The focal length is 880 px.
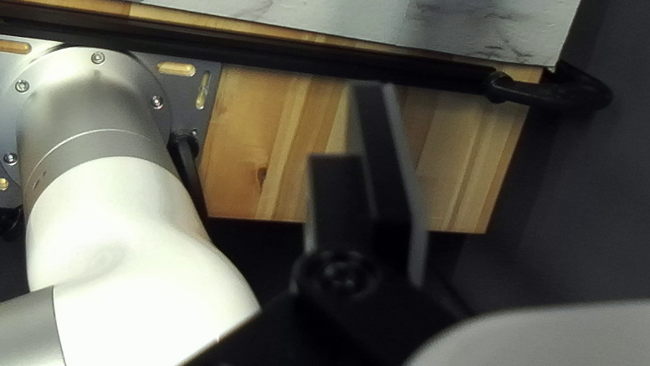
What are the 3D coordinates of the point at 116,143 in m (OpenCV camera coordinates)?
(-0.114, -0.022, 0.475)

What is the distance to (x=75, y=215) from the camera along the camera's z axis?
0.443m

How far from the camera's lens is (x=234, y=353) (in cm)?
10.3

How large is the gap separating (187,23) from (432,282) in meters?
0.375

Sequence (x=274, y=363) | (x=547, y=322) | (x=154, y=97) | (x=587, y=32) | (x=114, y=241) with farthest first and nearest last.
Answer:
1. (x=587, y=32)
2. (x=154, y=97)
3. (x=114, y=241)
4. (x=274, y=363)
5. (x=547, y=322)

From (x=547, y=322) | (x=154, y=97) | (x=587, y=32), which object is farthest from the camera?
(x=587, y=32)

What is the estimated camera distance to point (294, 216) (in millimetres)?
724

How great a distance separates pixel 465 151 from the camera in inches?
29.92

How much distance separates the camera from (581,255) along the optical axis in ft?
2.507

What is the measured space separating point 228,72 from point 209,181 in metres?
0.092

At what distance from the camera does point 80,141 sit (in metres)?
0.484

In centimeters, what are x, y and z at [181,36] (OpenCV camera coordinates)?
(-10.2, -10.4, 61.3)

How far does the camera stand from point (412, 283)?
0.107 meters

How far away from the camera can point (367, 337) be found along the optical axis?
9.8 cm

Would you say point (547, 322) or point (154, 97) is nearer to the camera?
point (547, 322)

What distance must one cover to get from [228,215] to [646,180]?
1.075 feet

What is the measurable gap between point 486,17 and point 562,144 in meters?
0.144

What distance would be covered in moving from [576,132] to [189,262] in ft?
1.559

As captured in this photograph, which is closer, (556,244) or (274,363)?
(274,363)

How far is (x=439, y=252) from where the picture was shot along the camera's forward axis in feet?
2.783

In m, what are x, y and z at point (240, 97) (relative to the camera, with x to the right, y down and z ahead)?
(-0.064, -0.065, 0.660)

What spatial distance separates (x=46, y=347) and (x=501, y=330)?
317mm

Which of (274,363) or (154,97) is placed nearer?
(274,363)
